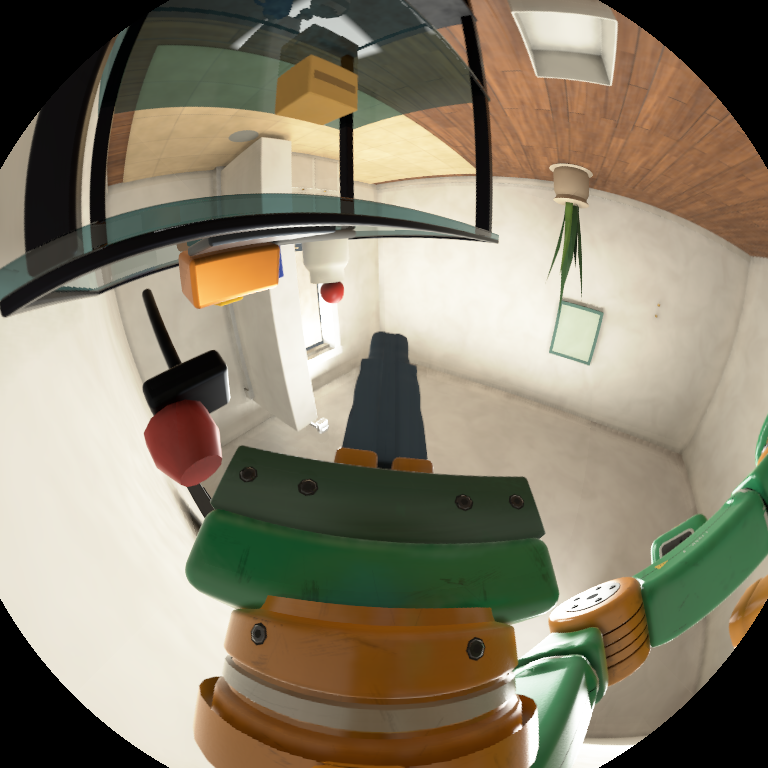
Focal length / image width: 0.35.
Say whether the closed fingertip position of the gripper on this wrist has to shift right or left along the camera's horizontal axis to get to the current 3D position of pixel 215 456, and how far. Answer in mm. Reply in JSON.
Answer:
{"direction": "left", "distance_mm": 58}

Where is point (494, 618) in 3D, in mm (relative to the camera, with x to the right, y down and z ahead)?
(21, 45, 34)

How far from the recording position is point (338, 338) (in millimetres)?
3227

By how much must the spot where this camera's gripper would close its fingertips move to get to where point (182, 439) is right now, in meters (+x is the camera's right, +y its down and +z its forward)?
(-0.064, 0.042, -0.104)

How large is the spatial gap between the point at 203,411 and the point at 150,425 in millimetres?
20

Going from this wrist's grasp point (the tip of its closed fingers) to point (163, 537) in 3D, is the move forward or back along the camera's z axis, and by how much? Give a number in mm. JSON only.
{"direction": "forward", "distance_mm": 47}

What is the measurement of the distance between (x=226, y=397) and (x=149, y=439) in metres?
0.035

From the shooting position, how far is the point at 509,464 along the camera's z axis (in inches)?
84.16

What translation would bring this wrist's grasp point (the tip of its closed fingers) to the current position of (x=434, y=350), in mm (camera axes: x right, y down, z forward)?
(696, -439, 3438)

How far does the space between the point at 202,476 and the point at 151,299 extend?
0.290ft

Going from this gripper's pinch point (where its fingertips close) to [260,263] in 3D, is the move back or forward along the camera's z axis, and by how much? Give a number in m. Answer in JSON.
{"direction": "forward", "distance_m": 0.051}

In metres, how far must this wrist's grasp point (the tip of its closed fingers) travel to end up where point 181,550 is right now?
0.403

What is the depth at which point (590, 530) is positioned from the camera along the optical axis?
4.611 feet

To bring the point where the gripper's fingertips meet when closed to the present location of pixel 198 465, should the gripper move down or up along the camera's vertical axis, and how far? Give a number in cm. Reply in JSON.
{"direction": "down", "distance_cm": 5.0}

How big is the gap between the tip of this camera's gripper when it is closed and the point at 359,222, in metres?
0.100

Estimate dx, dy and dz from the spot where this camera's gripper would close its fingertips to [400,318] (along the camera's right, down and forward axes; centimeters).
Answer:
(23.3, -91.3, 354.8)

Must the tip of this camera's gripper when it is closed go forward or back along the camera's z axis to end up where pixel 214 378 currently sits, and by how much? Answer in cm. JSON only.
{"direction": "back", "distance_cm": 8.9}

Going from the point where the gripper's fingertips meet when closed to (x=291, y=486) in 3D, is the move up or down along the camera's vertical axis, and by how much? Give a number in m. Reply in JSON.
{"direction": "down", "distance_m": 0.048}

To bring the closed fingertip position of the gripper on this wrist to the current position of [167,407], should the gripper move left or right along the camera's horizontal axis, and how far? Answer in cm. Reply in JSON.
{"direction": "left", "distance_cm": 7.2}

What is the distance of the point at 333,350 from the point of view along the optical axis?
126.75 inches
